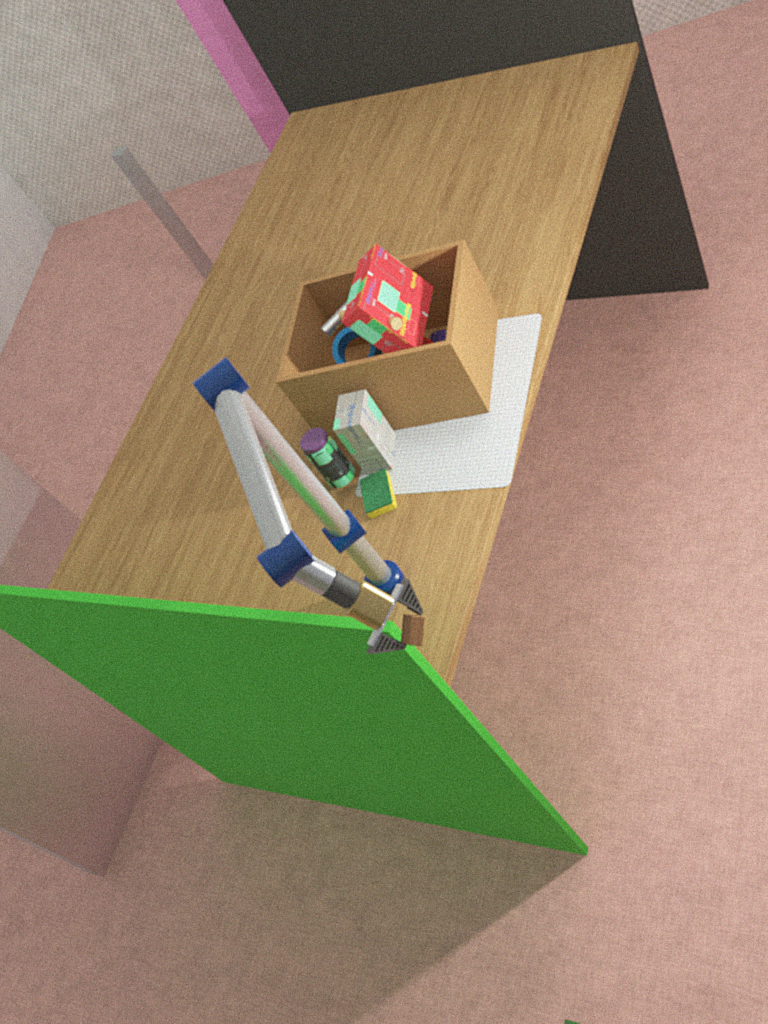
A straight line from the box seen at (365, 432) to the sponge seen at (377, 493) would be 13 centimeters long.
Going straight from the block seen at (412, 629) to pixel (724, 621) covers 145 centimeters.
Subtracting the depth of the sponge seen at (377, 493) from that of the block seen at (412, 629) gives -63 centimeters.
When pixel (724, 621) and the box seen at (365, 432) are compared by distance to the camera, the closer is the box seen at (365, 432).
